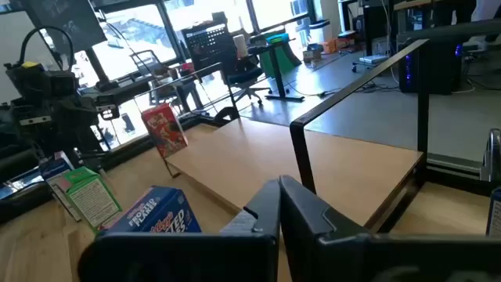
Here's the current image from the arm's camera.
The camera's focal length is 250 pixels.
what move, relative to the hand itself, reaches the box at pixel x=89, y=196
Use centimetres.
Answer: 22.8 left, 12.8 down, 18.8 forward
